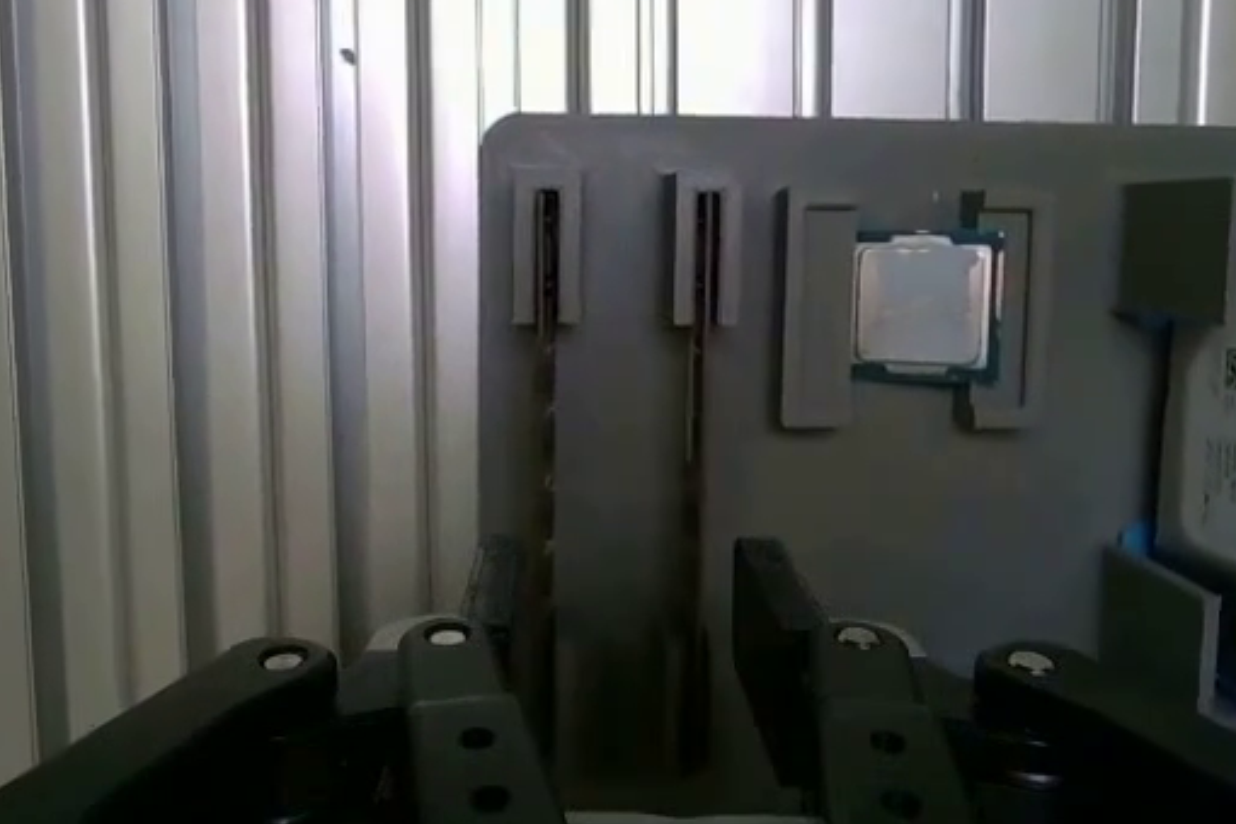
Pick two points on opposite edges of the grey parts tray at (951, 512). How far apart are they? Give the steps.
True span ≈ 16.9 cm
Endpoints: (484, 461), (1150, 471)
Span in pixels = √((1150 - 484)² + (471 - 461)²) = 666 px
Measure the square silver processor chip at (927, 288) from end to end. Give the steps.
True span ≈ 3.5 cm
Endpoints: (927, 233), (927, 379)
Span in pixels = 379 - 233 = 146 px
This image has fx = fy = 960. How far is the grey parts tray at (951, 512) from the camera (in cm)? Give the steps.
Depth = focal length · true span / span in pixels = 960 · 16.9 / 666 = 24.4 cm
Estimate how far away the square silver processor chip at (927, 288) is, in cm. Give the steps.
Depth = focal length · true span / span in pixels = 960 · 3.5 / 146 = 23.0 cm
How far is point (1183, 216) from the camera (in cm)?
21.4
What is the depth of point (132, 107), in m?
0.237
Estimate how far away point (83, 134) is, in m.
0.238
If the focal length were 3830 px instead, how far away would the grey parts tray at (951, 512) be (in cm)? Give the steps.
Depth = focal length · true span / span in pixels = 3830 · 16.9 / 666 = 97.2 cm
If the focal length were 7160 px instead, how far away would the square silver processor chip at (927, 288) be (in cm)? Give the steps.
Depth = focal length · true span / span in pixels = 7160 · 3.5 / 146 = 171.6 cm
